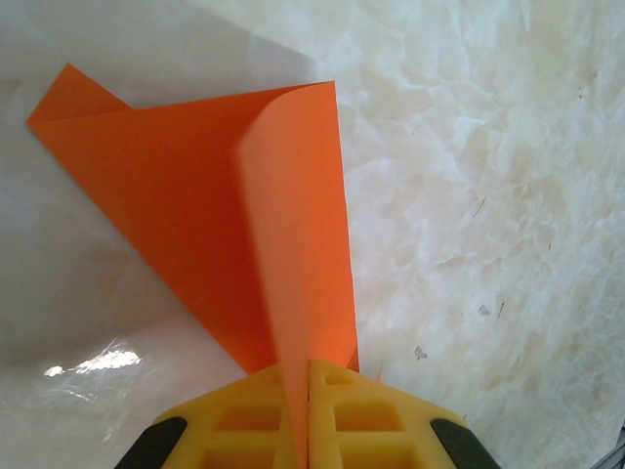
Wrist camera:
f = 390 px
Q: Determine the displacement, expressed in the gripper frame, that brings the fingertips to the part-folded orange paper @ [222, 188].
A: 2.2 cm left; 4.0 cm up; 2.4 cm forward
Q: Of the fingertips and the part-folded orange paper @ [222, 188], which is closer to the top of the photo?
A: the part-folded orange paper @ [222, 188]
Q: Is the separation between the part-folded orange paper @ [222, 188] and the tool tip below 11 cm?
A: yep
